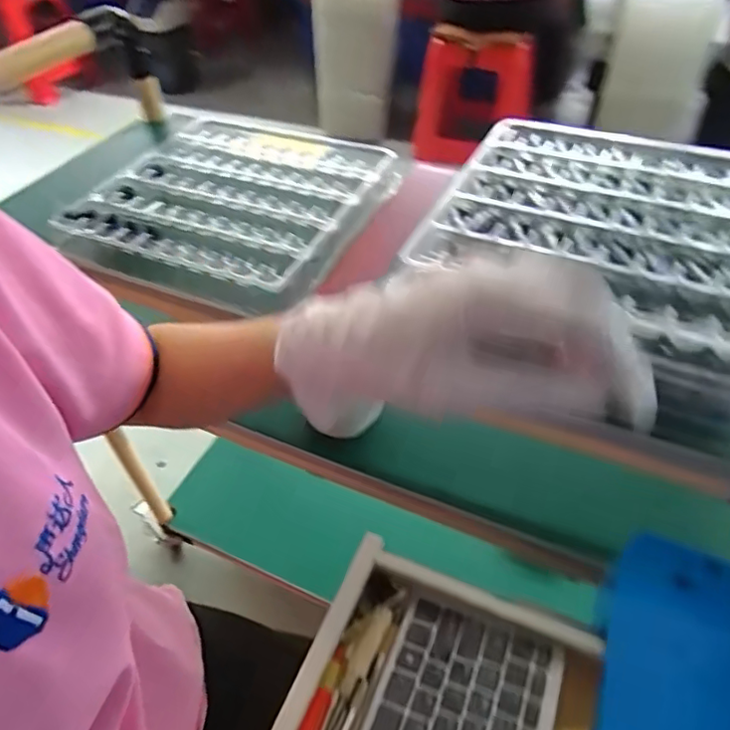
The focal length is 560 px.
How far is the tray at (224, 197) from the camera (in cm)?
56.1
